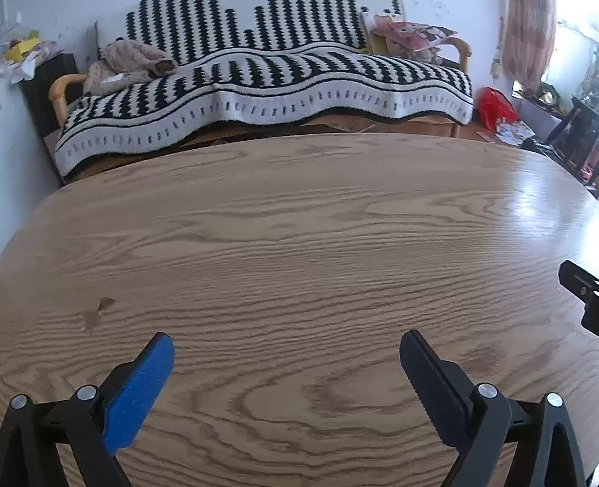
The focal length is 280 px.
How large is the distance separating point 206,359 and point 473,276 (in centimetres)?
24.0

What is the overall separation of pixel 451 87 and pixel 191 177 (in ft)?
3.57

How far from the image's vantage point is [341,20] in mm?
1082

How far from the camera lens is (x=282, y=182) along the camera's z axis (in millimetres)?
330

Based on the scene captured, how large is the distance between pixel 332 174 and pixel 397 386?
9.99 inches

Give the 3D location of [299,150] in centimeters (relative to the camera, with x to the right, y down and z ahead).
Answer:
(0.1, -13.3, 38.5)

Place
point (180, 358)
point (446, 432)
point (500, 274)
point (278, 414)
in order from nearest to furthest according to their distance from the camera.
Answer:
point (446, 432) → point (278, 414) → point (180, 358) → point (500, 274)

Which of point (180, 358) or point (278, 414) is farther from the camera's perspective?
point (180, 358)

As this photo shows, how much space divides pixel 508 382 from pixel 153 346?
236 mm

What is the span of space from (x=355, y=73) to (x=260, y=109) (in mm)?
351

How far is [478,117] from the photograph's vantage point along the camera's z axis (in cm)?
186.7

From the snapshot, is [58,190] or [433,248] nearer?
[433,248]

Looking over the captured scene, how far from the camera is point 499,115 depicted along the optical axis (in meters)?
1.67

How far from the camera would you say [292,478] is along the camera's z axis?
121 mm

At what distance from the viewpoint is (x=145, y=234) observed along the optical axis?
0.27m

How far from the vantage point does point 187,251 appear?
0.25m

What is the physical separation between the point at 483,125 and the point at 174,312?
8.257ft

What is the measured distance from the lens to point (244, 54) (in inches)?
41.79

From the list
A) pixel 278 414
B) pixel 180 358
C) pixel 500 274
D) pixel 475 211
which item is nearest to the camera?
pixel 278 414

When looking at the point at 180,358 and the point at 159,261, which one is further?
the point at 159,261

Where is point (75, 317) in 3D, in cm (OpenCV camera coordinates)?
(-21.1, 6.8, 19.4)

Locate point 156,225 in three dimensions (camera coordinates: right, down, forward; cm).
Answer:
(-15.9, -2.2, 28.2)

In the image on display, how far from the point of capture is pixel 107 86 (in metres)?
0.76
